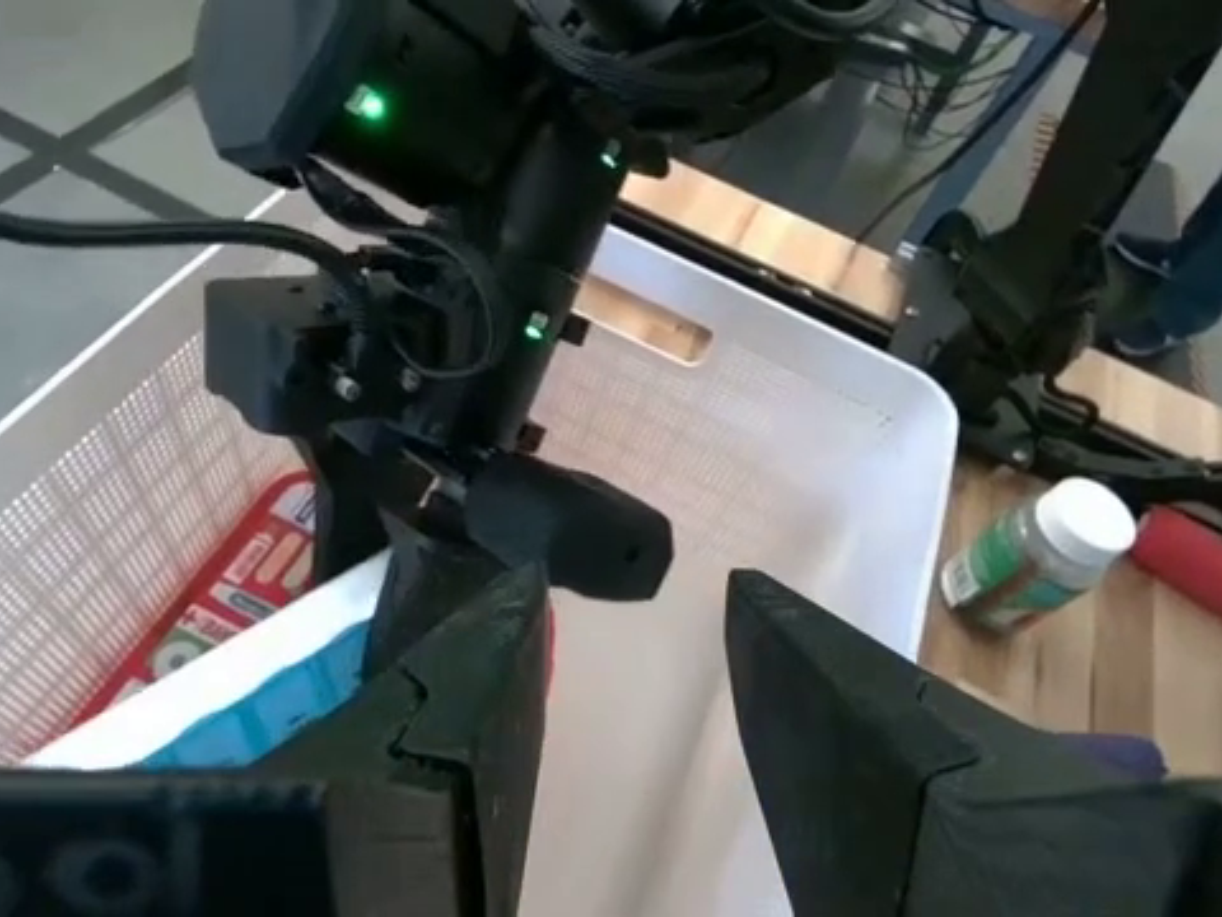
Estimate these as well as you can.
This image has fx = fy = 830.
the bottle actual length ... 12.1 cm.
closest between the bottle and the red first-aid case ... The red first-aid case.
grip width for the bottle ... 6.4 cm.
straight-line distance the red first-aid case at (250, 576) to the bottle at (1047, 548) ... 43.9 cm.
